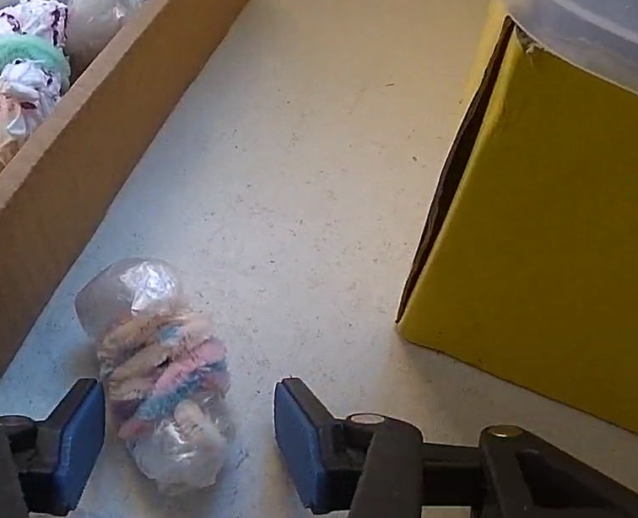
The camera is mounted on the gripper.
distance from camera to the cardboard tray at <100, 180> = 18.4 centimeters.
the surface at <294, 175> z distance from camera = 21.1 centimeters.
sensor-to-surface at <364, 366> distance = 17.8 centimeters.
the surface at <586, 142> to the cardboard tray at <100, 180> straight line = 14.0 centimeters.
